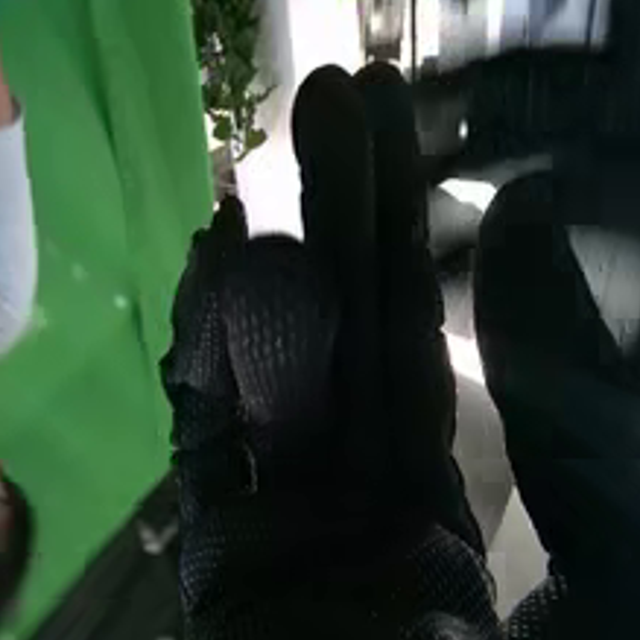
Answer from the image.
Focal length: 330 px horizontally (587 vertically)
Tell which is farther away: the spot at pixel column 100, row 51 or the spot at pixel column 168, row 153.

the spot at pixel column 168, row 153

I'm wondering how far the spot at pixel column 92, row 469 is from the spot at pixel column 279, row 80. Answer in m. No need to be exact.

1.8 metres

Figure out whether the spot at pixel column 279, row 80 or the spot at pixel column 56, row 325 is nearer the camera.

the spot at pixel column 56, row 325

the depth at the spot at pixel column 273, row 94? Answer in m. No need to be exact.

2.4 metres

